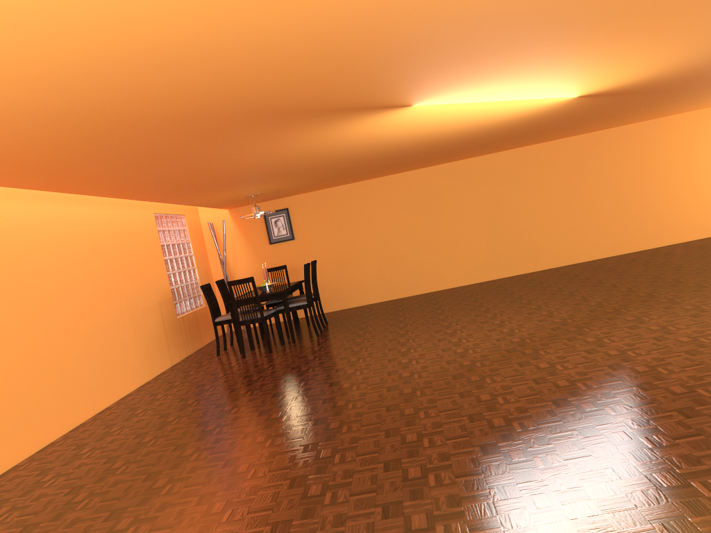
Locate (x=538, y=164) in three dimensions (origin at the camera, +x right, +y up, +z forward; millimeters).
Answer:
(2505, 1402, 8431)

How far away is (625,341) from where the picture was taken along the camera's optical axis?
389cm

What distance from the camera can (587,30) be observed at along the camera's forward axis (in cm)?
285

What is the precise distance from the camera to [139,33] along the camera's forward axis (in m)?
1.81

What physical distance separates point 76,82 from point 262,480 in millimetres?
1824

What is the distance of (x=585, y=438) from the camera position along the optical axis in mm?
2518

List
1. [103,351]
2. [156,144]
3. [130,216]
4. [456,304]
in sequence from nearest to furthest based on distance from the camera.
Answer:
[156,144], [103,351], [130,216], [456,304]

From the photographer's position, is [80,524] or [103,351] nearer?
[80,524]

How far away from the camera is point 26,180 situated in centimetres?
364

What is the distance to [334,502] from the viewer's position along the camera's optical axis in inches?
94.9

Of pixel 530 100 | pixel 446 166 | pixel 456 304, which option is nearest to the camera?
pixel 530 100

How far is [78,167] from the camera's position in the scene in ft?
11.8

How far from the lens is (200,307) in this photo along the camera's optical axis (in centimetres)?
809

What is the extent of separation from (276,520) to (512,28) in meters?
2.19

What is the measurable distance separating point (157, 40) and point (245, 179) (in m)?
3.86

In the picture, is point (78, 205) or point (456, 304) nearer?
point (78, 205)

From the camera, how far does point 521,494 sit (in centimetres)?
216

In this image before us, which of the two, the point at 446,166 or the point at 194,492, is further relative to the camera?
the point at 446,166

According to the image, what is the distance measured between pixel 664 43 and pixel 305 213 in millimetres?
5755

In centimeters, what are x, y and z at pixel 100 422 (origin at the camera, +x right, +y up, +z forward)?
(-193, -119, 466)

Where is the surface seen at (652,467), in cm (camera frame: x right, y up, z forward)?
(104, -70, 216)

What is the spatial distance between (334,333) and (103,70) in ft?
16.0

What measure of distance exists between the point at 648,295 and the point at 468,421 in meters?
2.95
